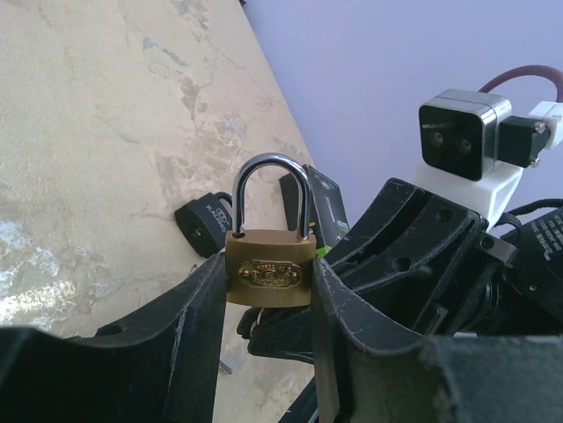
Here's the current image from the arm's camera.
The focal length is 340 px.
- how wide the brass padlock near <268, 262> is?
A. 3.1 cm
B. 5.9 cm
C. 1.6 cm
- A
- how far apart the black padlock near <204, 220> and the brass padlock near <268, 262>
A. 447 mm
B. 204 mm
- B
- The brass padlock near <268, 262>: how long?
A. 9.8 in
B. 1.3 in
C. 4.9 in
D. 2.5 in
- D
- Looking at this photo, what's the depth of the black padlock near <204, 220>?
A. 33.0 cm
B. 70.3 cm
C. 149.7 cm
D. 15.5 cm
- A
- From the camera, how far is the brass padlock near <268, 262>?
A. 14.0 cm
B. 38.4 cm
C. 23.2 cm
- A
